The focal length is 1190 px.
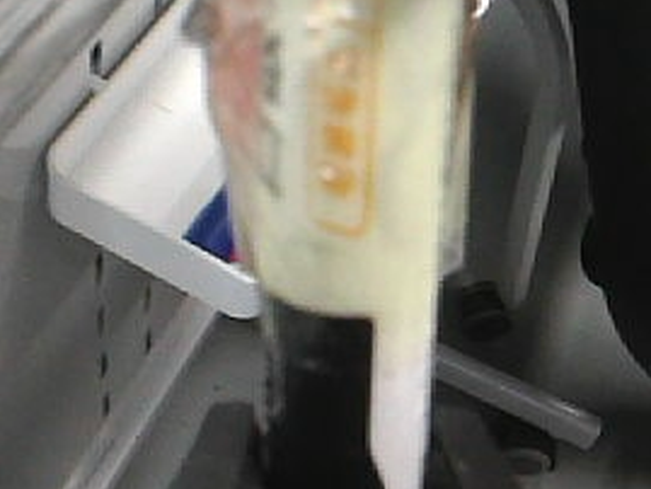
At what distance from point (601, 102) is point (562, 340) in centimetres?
39.8

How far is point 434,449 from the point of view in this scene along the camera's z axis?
10.3cm

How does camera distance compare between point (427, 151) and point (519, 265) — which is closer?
point (427, 151)

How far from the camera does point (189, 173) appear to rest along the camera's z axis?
405mm

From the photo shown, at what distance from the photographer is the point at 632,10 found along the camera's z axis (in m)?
0.768

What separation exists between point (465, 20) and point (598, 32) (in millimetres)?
756

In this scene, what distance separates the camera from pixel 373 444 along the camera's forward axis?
9.1 centimetres

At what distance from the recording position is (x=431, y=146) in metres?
0.077

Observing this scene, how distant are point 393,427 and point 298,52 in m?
0.032

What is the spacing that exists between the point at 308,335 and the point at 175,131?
1.105 feet

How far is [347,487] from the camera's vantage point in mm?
94

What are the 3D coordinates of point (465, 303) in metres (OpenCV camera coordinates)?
(0.132, 0.055, 1.126)

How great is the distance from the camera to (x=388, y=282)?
8.2cm

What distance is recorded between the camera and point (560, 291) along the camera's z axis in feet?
3.846

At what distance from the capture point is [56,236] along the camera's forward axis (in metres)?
0.419

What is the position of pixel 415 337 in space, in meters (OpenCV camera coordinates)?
(0.006, 0.007, 0.086)

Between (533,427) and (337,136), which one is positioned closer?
(337,136)

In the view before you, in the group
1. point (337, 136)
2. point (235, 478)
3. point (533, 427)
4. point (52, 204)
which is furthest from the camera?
point (533, 427)

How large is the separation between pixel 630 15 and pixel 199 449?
2.353ft

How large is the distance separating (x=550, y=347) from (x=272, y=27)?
3.618ft

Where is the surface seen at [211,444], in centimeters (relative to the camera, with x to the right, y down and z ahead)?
(-1.0, 1.7, 10.4)

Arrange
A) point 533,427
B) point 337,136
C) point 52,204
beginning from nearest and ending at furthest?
point 337,136 < point 52,204 < point 533,427

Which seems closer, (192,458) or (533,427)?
(192,458)
